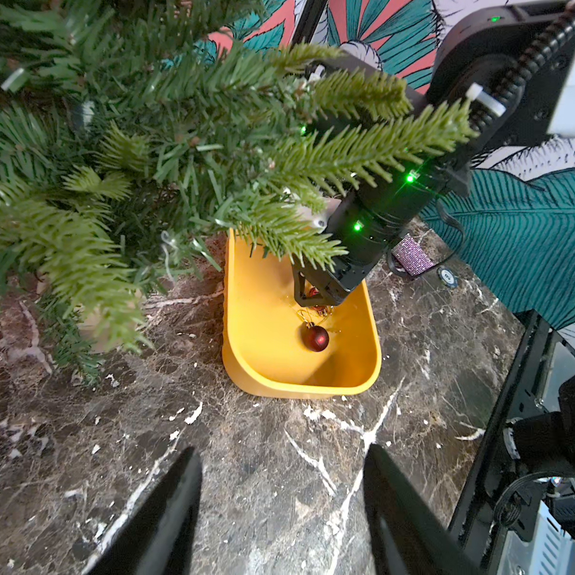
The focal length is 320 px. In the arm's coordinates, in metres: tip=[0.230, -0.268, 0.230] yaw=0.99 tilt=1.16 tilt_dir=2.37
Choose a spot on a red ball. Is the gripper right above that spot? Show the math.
Red ball: at (316, 338)
Going straight down, the gripper lands at: (171, 513)
Gap right in the image ≈ 0.124 m
Gap up in the image ≈ 0.154 m
Image right, in the arm's axes = (cos(yaw), sin(yaw)) = (cos(0.99), sin(0.99)) = (0.549, 0.836)
Image up, in the arm's axes = (-sin(yaw), cos(yaw)) = (-0.836, 0.549)
Move = gap right × image right + gap up × image up = 0.124 × (0.549, 0.836) + 0.154 × (-0.836, 0.549) = (-0.061, 0.188) m
New position = tip + move = (0.230, -0.268) + (-0.061, 0.188) = (0.169, -0.080) m
Length of the move = √((-0.061)² + 0.188²) = 0.198 m
Lined up (within 0.02 m)? 0.198 ≥ 0.02, so no
